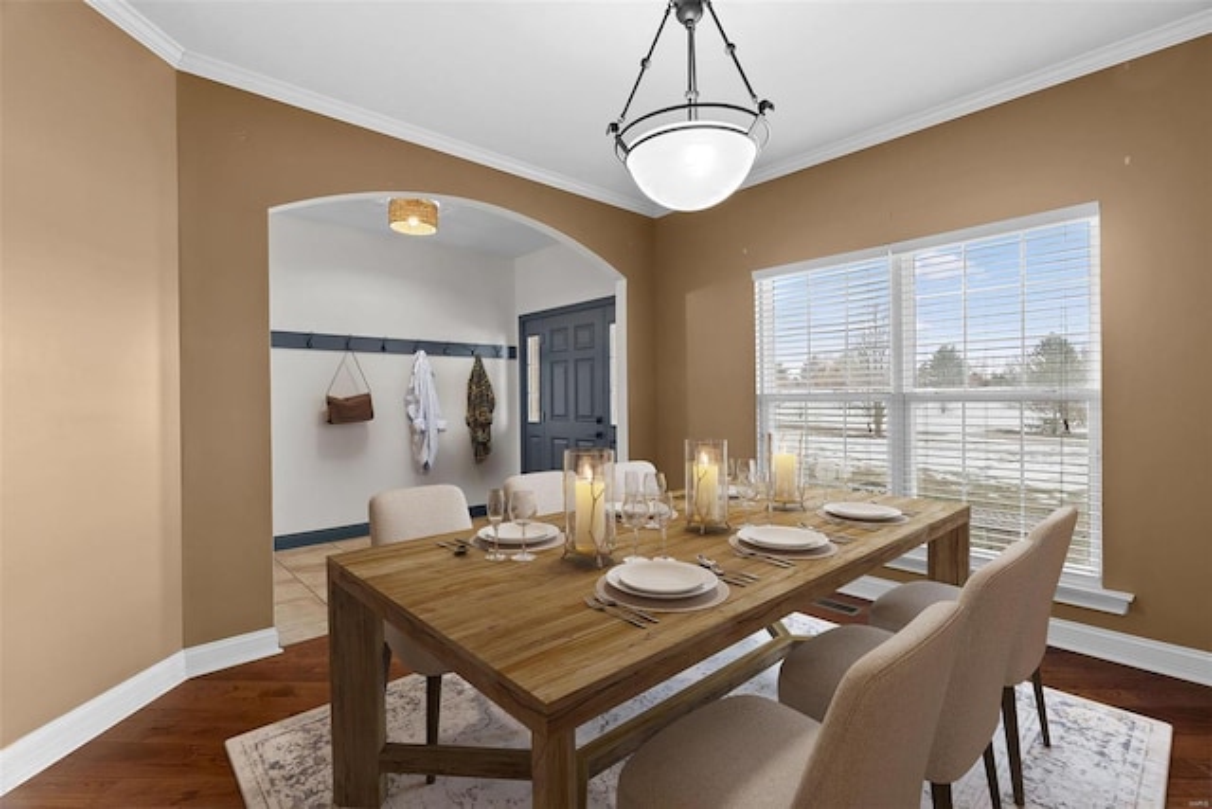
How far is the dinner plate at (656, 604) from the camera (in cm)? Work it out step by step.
Endpoints: (593, 591), (728, 598)
Physical size ≈ 28.9 cm
Size in the image = √((728 - 593)² + (598 - 591)²) = 135 px
Focal length ≈ 570 px
Distance = focal length · physical size / size in the image = 570 · 28.9 / 135 = 122.0 cm
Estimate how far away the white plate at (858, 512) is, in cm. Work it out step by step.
Endpoints: (822, 509), (903, 514)
Physical size ≈ 28.1 cm
Size in the image = √((903 - 822)² + (514 - 509)²) = 81 px
Distance = focal length · physical size / size in the image = 570 · 28.1 / 81 = 197.7 cm
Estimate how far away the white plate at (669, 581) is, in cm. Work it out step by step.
Endpoints: (605, 579), (718, 579)
Physical size ≈ 24.5 cm
Size in the image = 718 - 605 = 113 px
Distance = focal length · physical size / size in the image = 570 · 24.5 / 113 = 123.6 cm
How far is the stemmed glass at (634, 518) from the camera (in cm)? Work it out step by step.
Endpoints: (635, 470), (634, 556)
Physical size ≈ 23.0 cm
Size in the image = √((635 - 634)² + (556 - 470)²) = 86 px
Distance = focal length · physical size / size in the image = 570 · 23.0 / 86 = 152.4 cm
